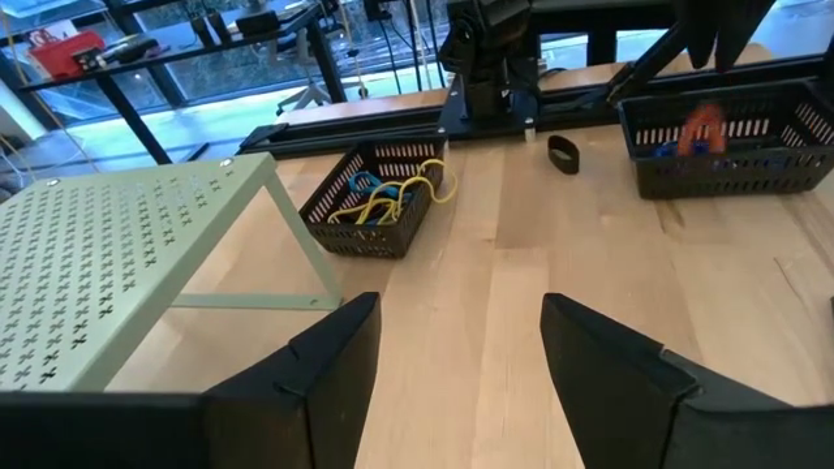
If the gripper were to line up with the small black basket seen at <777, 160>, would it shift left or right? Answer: Right.
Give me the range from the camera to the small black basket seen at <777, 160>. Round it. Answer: Around 33 cm.
